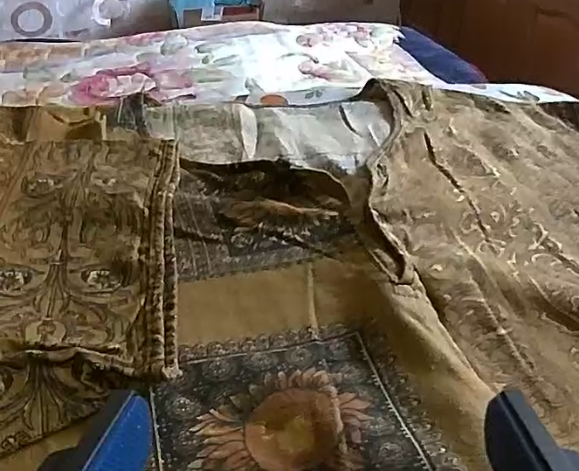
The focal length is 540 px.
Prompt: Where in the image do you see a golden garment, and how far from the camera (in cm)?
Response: <331, 376>, 19.1 cm

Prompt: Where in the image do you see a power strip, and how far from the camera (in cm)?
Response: No power strip in view

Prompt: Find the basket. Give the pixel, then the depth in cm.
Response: Not in this picture

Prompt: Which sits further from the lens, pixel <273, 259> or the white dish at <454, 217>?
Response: No white dish in this image

